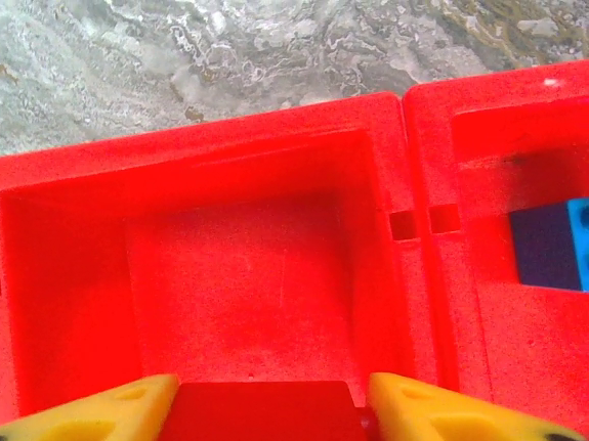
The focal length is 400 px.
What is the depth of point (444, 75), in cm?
17.7
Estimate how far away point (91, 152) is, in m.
0.107
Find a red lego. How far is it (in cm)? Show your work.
Pixel: (261, 435)
Edge pixels: (160, 436), (366, 436)
Apparent size = 366 - 160 = 206 px
True size ≈ 4.0 cm
Depth = focal length · true size / apparent size = 400 · 4.0 / 206 = 7.8 cm
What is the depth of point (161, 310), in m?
0.181
